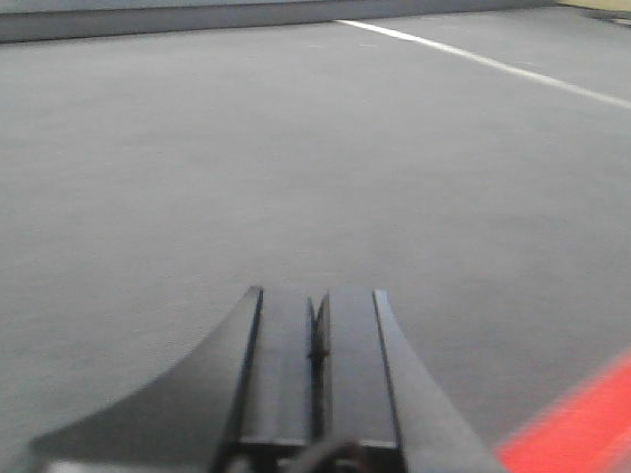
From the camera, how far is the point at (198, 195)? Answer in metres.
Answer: about 0.448 m
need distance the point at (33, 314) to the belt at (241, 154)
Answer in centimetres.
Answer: about 25.5 cm
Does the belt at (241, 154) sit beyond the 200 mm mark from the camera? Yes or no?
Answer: yes
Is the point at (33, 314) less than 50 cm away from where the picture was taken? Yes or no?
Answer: yes
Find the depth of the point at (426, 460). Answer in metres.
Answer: about 0.074 m
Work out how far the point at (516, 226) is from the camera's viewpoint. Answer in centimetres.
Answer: about 44.5 cm
